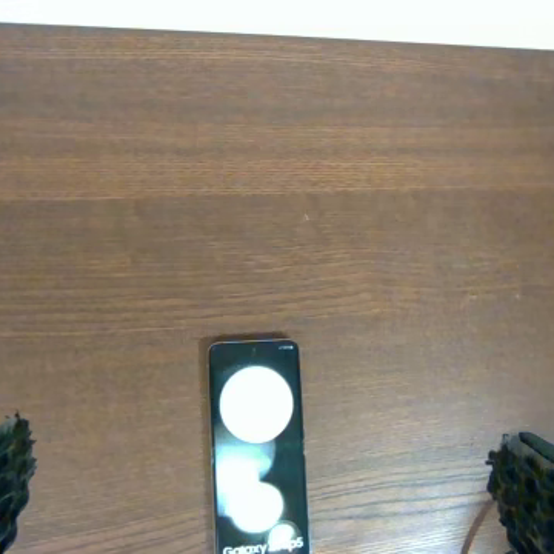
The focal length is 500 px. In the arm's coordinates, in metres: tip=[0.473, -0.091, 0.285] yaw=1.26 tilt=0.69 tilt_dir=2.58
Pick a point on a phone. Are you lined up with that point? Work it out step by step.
Phone: at (253, 367)
Spot straight below the gripper: (191, 401)
Error right in the picture: about 0.046 m
Error up in the picture: about 0.026 m
Picture right, in the arm's axes = (cos(yaw), sin(yaw)) = (cos(1.26), sin(1.26)) = (0.306, 0.952)
Picture up, in the arm's axes = (-sin(yaw), cos(yaw)) = (-0.952, 0.306)
Move = error right * picture right + error up * picture up = 0.046 * (0.306, 0.952) + 0.026 * (-0.952, 0.306) = (-0.011, 0.052) m
New position = tip + move = (0.473, -0.091) + (-0.011, 0.052) = (0.462, -0.039) m
Distance to move = sqrt((-0.011)^2 + 0.052^2) = 0.053 m
Lined up (within 0.02 m)? 0.053 >= 0.02, so no
